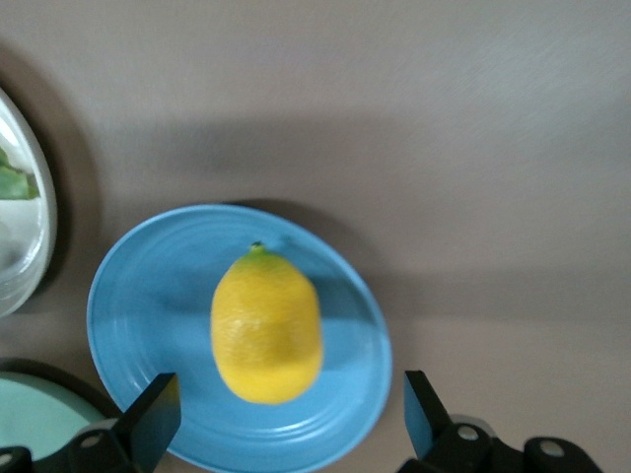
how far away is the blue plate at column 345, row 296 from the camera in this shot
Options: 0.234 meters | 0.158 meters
0.234 meters
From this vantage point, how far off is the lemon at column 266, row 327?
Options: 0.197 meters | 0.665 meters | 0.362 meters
0.197 meters
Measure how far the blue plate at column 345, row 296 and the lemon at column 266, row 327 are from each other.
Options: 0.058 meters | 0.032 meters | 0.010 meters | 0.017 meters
0.058 meters
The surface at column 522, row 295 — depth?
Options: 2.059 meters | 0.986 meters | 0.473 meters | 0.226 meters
0.226 meters
